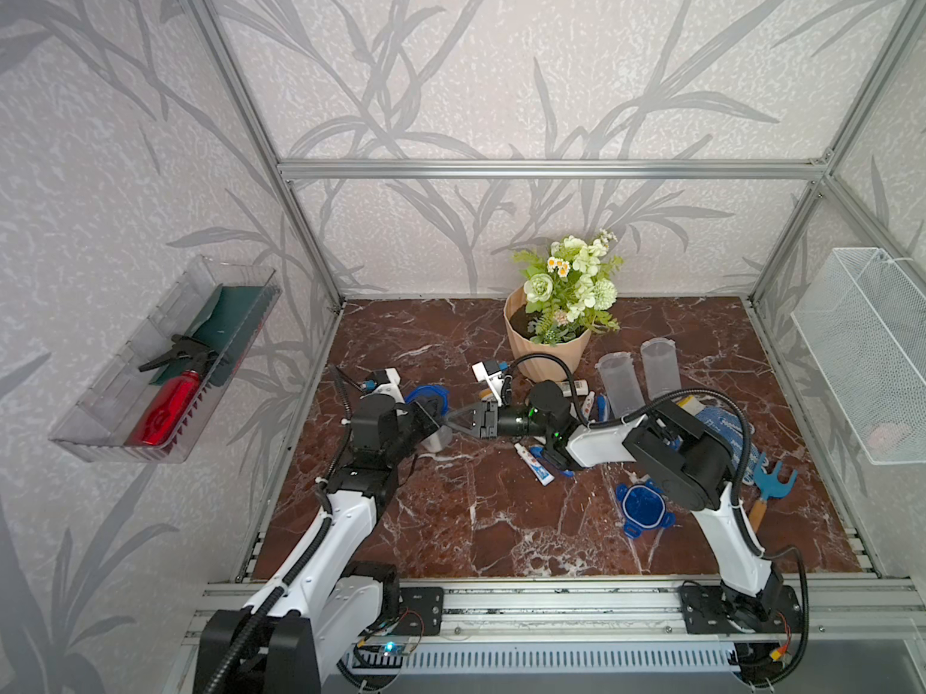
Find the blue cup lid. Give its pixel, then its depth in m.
(644, 505), 0.865 m
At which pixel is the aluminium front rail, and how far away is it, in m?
(463, 613), 0.761 m
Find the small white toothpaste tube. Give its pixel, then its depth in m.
(546, 479), 0.900 m
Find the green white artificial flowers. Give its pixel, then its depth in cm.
(568, 293), 85.9 cm
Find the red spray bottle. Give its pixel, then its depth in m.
(163, 419), 0.590 m
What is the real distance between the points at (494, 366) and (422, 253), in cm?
49.0
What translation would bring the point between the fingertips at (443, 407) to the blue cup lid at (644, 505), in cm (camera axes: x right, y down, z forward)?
39.1, 19.5, 1.4
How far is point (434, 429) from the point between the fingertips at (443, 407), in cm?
11.0
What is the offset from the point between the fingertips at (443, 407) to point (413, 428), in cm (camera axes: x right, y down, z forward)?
-2.6, 1.6, -11.7
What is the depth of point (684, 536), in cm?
83.4
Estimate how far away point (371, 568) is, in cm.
67.2
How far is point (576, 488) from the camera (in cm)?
89.1
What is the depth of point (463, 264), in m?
1.191
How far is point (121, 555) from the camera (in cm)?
62.5
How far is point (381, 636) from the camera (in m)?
0.717
